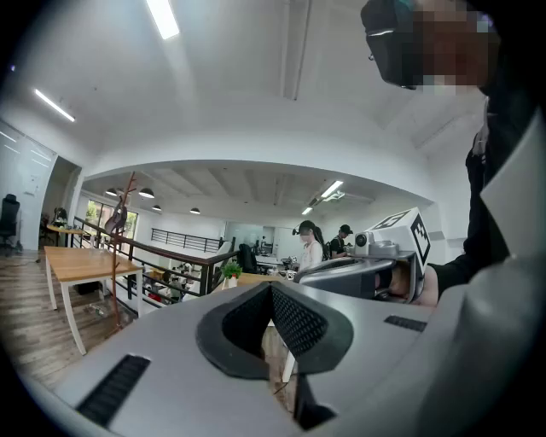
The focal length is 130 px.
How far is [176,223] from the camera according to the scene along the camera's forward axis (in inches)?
285.34

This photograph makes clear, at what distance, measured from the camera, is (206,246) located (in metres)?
7.379

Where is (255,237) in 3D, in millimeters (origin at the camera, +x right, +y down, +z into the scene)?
(-1000, 1091, 8016)

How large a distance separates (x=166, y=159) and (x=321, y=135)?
212.3 centimetres

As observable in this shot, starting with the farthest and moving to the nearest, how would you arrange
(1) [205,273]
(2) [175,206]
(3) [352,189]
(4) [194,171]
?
(2) [175,206], (4) [194,171], (3) [352,189], (1) [205,273]

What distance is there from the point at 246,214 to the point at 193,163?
598.9 cm

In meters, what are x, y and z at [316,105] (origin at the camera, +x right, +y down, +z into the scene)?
(0.698, -1.769, 1.530)

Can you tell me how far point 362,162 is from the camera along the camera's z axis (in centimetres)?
141.3

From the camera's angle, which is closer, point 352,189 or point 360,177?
point 360,177

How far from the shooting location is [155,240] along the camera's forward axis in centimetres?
687.8

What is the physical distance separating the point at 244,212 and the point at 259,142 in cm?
624.4

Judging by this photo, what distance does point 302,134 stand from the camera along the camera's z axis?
1.452 metres

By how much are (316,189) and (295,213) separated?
2.840 meters

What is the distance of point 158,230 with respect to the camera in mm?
6957

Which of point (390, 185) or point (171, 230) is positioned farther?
point (171, 230)

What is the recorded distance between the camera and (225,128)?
1.457 metres

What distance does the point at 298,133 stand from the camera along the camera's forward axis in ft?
4.765
